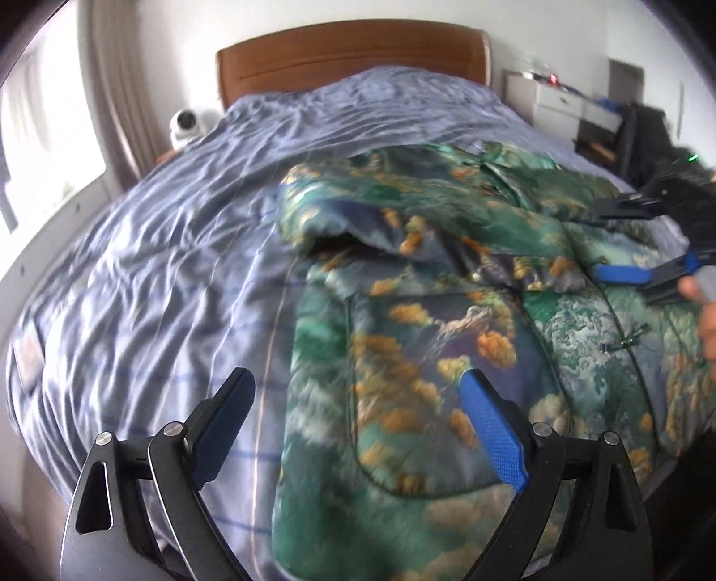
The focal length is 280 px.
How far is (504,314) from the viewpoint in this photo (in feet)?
0.581

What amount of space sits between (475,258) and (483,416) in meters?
0.142

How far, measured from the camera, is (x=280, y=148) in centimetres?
60.7

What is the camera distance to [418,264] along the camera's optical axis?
0.746 feet

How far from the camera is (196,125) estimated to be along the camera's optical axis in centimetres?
147.6

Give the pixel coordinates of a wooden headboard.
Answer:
(349,53)

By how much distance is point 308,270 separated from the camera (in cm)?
25.3

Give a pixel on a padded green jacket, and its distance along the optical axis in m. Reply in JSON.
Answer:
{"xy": [447, 339], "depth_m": 0.172}

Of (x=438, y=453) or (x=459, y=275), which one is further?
(x=459, y=275)

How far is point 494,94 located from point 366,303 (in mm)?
1501

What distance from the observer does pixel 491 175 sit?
0.348 meters

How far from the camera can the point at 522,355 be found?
15.4cm

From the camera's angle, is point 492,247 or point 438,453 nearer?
point 438,453

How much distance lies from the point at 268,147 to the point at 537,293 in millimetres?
710

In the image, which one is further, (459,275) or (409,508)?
(459,275)

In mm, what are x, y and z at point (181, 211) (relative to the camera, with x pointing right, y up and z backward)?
(-287, 139, -370)

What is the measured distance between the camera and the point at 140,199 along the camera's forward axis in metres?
0.473

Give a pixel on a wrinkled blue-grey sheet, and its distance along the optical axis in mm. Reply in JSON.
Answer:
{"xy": [156, 267], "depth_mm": 290}

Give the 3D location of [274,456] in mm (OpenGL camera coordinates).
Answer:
(-51, -99, -144)

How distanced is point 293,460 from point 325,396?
0.135ft
